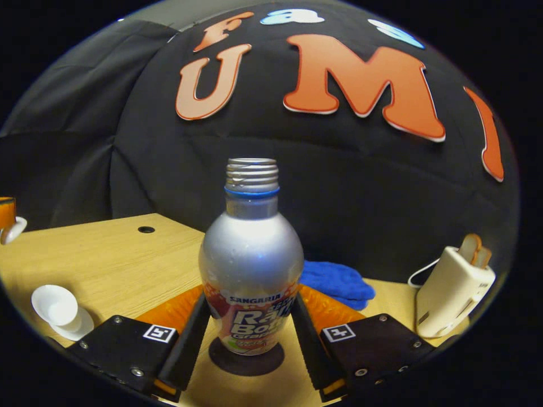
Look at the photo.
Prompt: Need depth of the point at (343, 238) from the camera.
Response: Roughly 0.297 metres from the viewpoint.

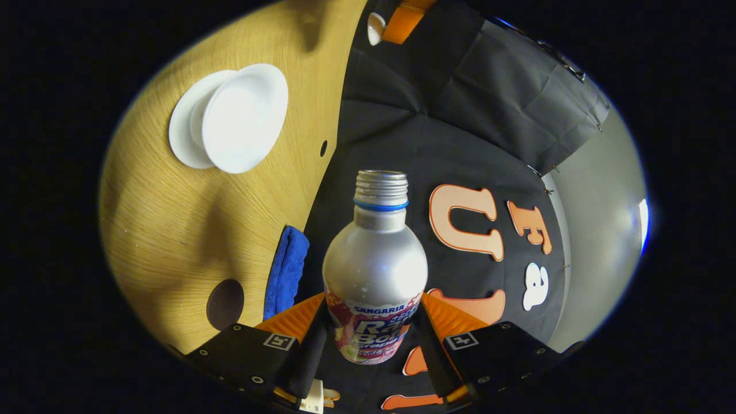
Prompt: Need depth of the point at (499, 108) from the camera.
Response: Roughly 0.557 metres from the viewpoint.

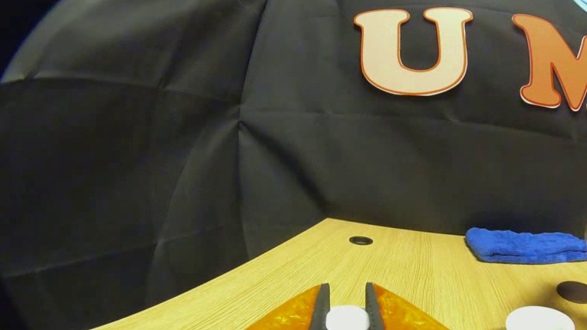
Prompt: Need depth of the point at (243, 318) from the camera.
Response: Roughly 0.221 metres from the viewpoint.

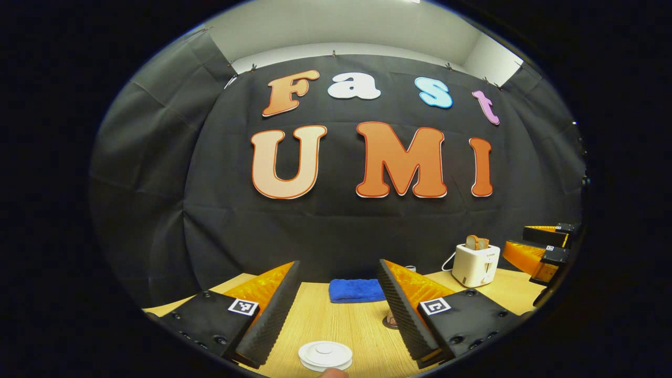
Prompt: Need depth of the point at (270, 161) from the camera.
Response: Roughly 0.617 metres from the viewpoint.

